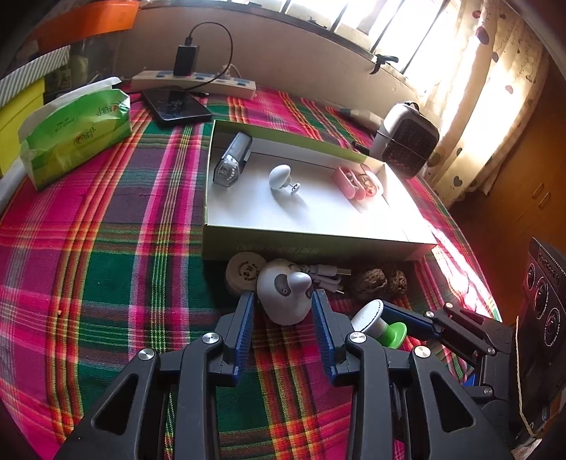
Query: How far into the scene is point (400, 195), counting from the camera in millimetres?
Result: 257
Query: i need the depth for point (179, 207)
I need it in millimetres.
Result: 159
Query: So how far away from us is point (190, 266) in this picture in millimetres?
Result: 136
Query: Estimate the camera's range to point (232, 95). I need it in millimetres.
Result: 340
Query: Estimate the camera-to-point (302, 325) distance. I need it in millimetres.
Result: 139
